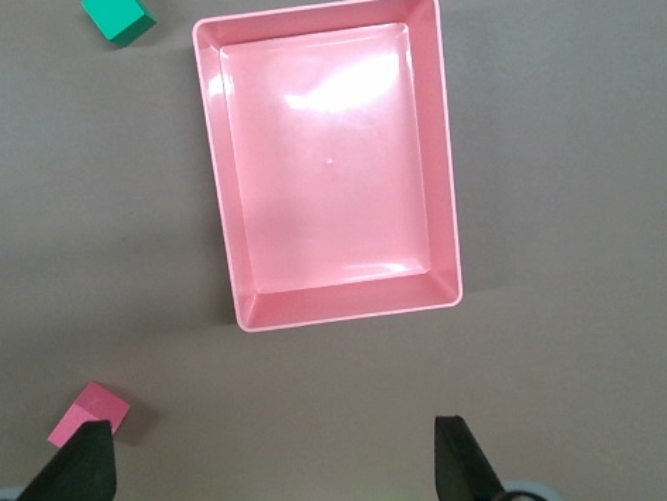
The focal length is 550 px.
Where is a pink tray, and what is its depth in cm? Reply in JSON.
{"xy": [327, 110], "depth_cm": 63.7}
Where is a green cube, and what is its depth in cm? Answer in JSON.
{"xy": [117, 11], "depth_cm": 56.9}
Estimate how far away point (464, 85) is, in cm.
63.5
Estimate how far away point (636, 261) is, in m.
0.677
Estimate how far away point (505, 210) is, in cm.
66.3
